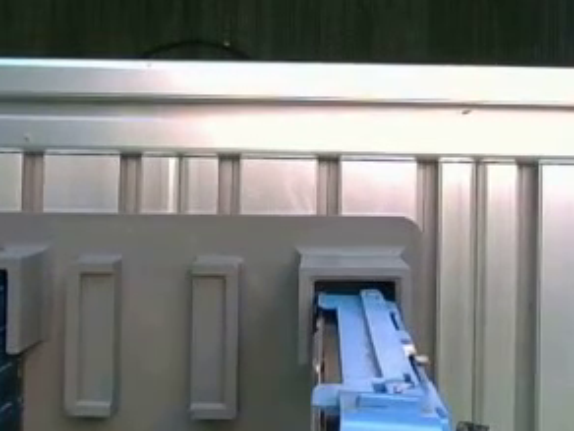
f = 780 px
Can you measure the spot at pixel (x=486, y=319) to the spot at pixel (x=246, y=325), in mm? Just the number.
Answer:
94
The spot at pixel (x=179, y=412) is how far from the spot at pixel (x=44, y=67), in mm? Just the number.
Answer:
145
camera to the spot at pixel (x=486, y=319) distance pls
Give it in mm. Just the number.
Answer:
311
